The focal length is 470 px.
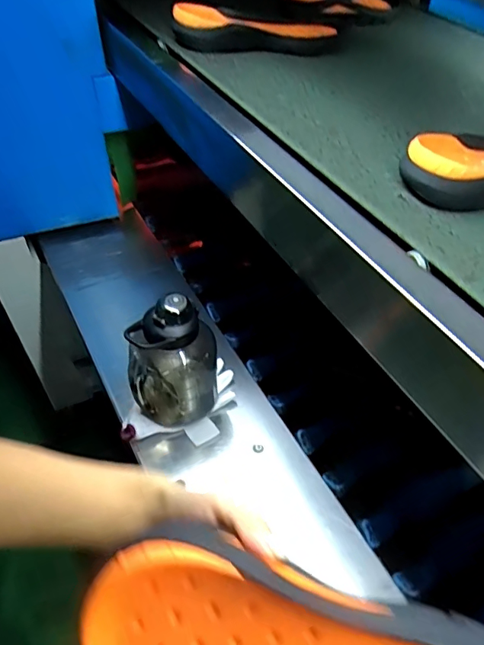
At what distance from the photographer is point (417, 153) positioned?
488mm

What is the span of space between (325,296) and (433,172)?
33.1cm

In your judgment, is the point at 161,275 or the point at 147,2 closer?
the point at 147,2

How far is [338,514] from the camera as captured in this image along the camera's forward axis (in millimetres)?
673

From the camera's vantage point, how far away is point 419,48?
0.80 m

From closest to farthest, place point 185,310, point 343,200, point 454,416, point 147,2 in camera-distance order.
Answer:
point 343,200, point 185,310, point 454,416, point 147,2

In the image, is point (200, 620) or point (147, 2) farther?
point (147, 2)

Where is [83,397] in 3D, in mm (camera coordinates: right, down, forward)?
(-471, 232, 1456)

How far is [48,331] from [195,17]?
2.772 feet

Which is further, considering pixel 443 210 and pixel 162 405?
pixel 162 405

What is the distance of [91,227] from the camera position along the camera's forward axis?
1.13 m

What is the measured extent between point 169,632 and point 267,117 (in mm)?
564

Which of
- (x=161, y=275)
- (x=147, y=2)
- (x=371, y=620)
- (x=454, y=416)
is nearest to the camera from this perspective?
(x=371, y=620)

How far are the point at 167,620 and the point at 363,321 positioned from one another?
595 mm

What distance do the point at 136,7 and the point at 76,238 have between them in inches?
18.01

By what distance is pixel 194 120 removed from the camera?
66.8 centimetres

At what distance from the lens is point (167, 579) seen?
0.25m

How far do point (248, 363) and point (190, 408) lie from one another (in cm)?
20.5

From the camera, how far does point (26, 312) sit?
125.0cm

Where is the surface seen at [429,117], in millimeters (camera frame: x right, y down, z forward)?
(278, -300, 696)

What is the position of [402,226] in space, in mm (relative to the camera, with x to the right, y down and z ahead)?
(161, -95, 464)

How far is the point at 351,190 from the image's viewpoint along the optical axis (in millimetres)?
516

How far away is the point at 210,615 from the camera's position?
25.0 centimetres
